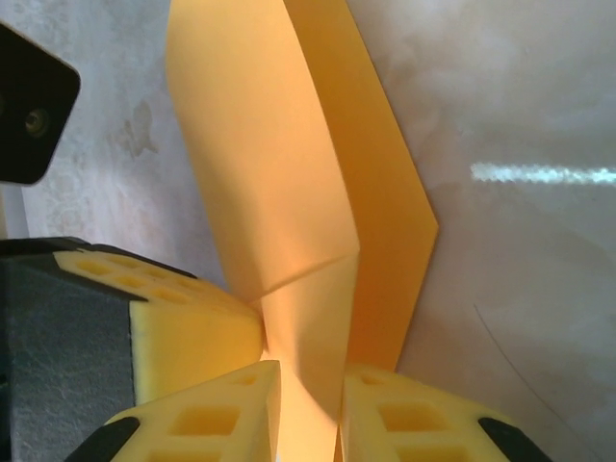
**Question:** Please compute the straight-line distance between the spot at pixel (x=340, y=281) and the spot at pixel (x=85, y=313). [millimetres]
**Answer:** 61mm

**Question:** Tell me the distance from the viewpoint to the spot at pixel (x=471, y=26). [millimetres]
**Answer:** 72mm

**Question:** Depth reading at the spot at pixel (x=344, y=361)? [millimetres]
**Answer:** 88mm

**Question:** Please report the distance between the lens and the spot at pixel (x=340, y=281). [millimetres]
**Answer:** 88mm

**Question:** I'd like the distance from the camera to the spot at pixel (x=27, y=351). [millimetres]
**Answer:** 90mm

